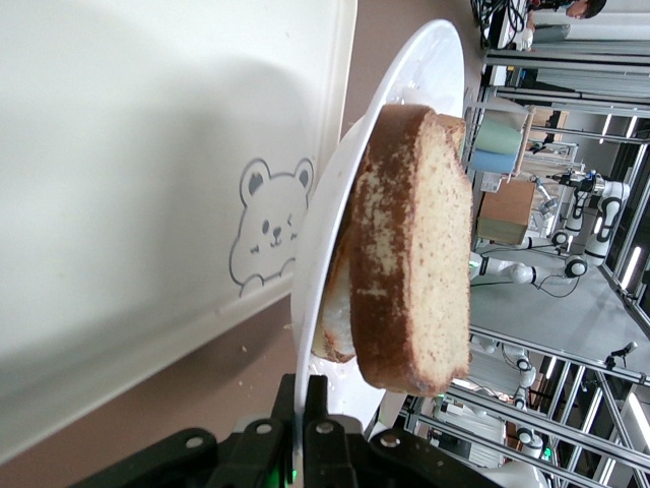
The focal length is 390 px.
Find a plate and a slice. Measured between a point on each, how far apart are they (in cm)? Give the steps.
Plate: at (425, 75), depth ~ 19.7 cm
Slice: at (411, 197), depth ~ 12.5 cm
Offset in the image plane ~ 7.4 cm
Depth offset = 19.7 - 12.5 = 7.2 cm
Total distance = sqrt(offset in the image plane**2 + depth offset**2) = sqrt(7.4**2 + 7.2**2) = 10.3 cm
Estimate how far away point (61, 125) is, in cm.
15.1
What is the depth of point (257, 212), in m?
0.29
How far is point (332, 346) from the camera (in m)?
0.16
